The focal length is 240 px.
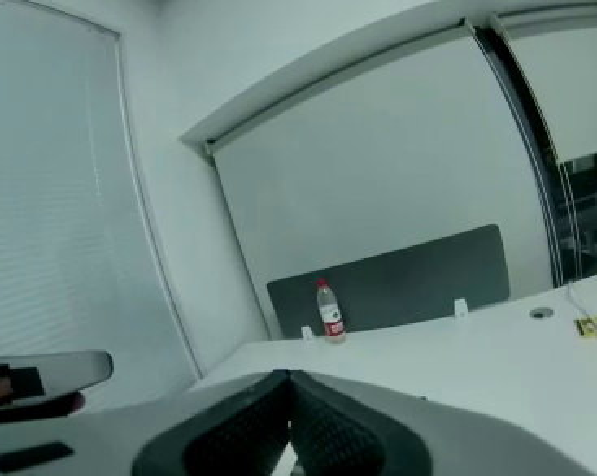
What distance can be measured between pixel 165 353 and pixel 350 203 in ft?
2.95

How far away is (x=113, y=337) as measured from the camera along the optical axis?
2.013 feet

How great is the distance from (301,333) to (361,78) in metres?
1.05

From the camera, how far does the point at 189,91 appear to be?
1.06 metres

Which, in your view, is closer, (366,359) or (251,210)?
(366,359)

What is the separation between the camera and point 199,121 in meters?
1.04

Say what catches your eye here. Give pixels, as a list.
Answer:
- water bottle (329, 309)

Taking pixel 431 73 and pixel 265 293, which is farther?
pixel 265 293

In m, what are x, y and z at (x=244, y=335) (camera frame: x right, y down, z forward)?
(-0.253, 0.462, 1.087)

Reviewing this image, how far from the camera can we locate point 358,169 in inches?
36.93

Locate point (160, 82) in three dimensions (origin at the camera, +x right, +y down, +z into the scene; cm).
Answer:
(-72.4, -84.2, 107.6)

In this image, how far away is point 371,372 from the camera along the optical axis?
56.4cm

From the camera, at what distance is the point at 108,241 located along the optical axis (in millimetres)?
701

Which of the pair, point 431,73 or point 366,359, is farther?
point 431,73

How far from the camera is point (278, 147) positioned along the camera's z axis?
3.503ft

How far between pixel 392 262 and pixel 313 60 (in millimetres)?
825

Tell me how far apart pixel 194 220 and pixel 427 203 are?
3.163 ft

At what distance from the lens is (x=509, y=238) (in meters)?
0.73
